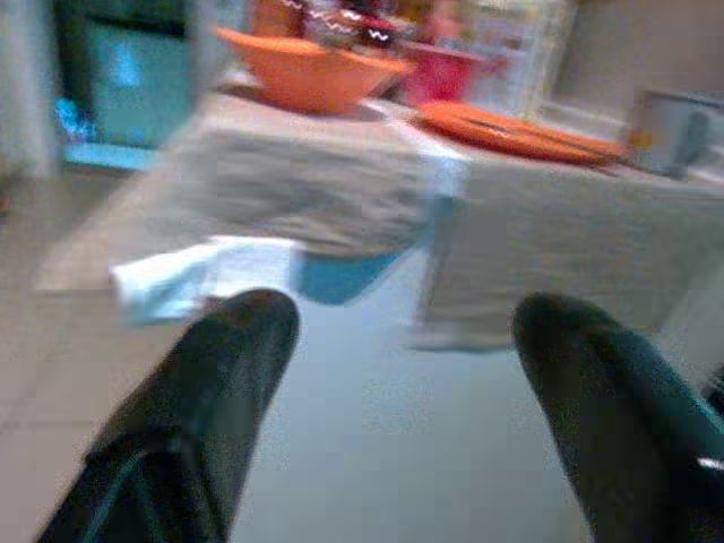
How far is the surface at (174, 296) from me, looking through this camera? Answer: about 33.5 centimeters
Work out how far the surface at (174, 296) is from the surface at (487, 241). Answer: about 27.1 centimeters
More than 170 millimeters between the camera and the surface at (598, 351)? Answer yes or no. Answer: no
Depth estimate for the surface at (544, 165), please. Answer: about 41.8 centimeters
